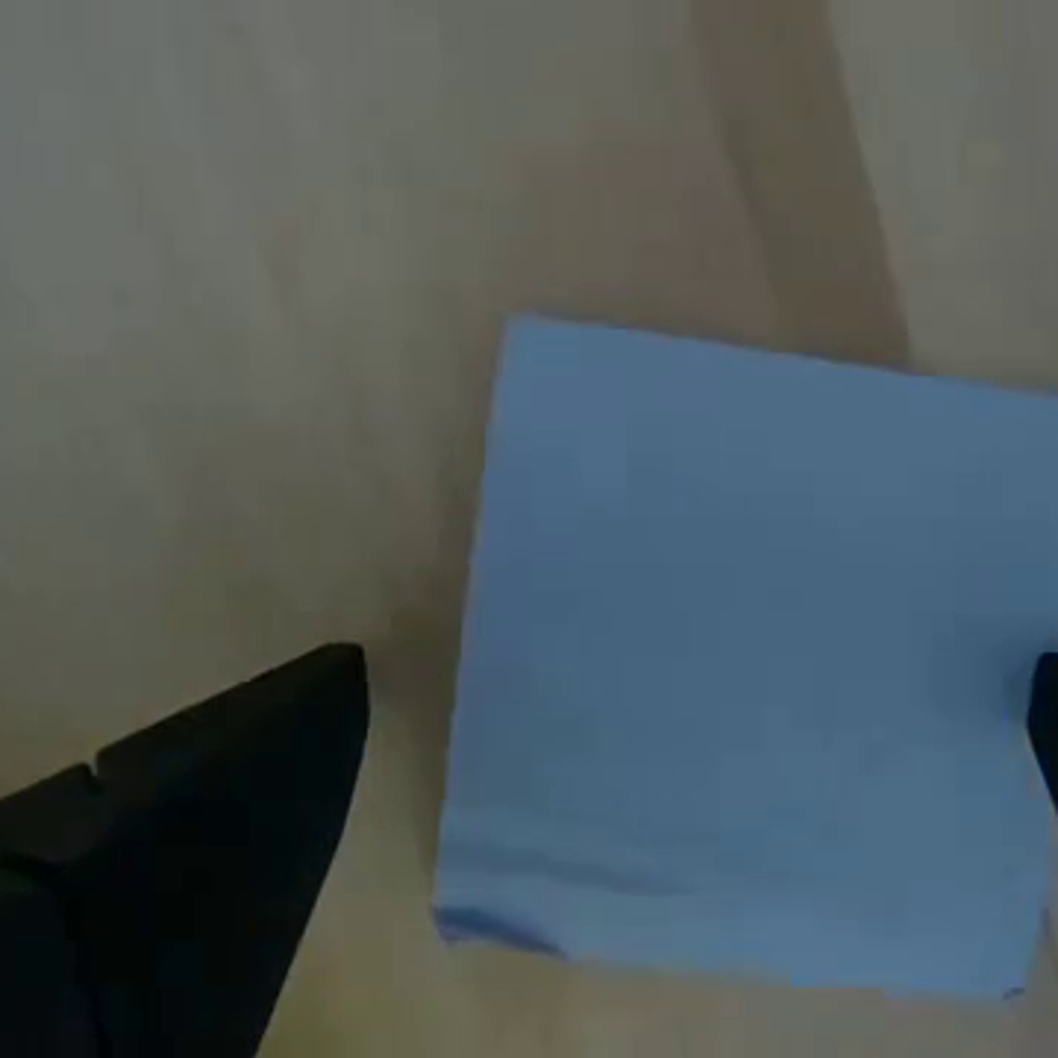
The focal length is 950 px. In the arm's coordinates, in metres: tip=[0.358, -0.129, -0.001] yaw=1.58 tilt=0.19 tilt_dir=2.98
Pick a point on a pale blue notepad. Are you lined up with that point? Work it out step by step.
Pale blue notepad: pixel (789, 662)
Where the gripper would land: (717, 695)
Error right in the image: about 0.009 m
Error up in the image: about 0.004 m
Image right, in the arm's axes = (cos(yaw), sin(yaw)) = (cos(1.58), sin(1.58)) = (-0.009, 1.000)
Image up, in the arm's axes = (-sin(yaw), cos(yaw)) = (-1.000, -0.009)
Move = error right * image right + error up * image up = 0.009 * (-0.009, 1.000) + 0.004 * (-1.000, -0.009) = (-0.004, 0.009) m
New position = tip + move = (0.358, -0.129) + (-0.004, 0.009) = (0.354, -0.120) m
Distance to move = sqrt((-0.004)^2 + 0.009^2) = 0.010 m
Lined up (within 0.02 m)? 0.010 < 0.02, so yes
